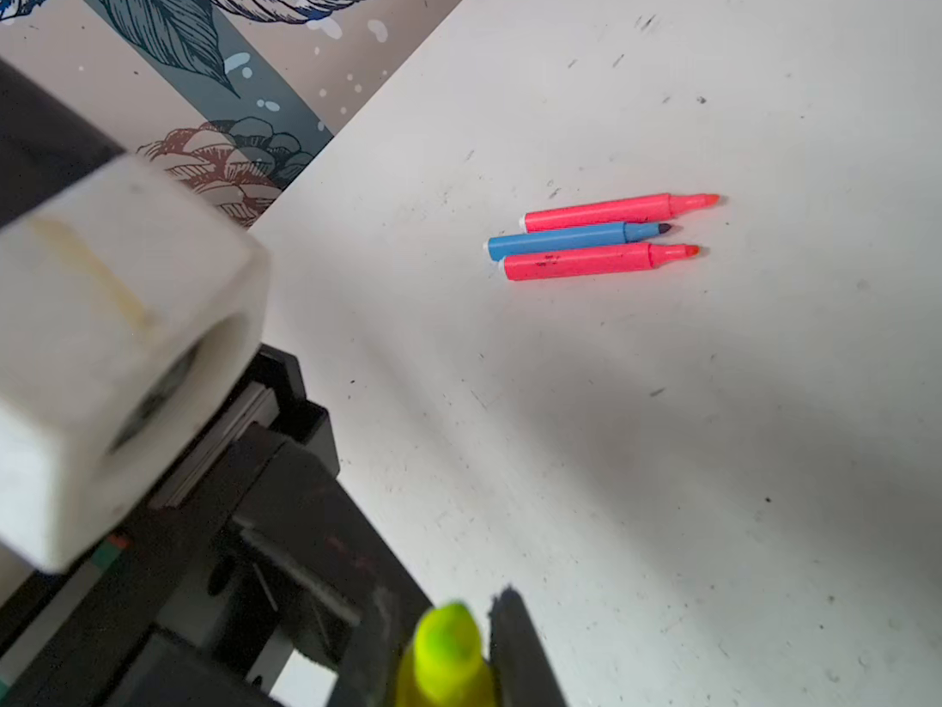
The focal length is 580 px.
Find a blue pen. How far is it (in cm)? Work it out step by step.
Pixel: (569, 241)
Edge pixels: (487, 250), (670, 225)
Size in pixels = √((670 − 487)² + (250 − 225)²) = 185 px
Physical size ≈ 11.6 cm
Distance = focal length × physical size / size in pixels = 580 × 11.6 / 185 = 36.4 cm
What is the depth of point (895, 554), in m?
0.23
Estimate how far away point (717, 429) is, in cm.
27.9
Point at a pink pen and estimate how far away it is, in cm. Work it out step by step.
Pixel: (614, 211)
Edge pixels: (524, 226), (720, 200)
Size in pixels = √((720 − 524)² + (226 − 200)²) = 198 px
Physical size ≈ 11.8 cm
Distance = focal length × physical size / size in pixels = 580 × 11.8 / 198 = 34.6 cm
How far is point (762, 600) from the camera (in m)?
0.24
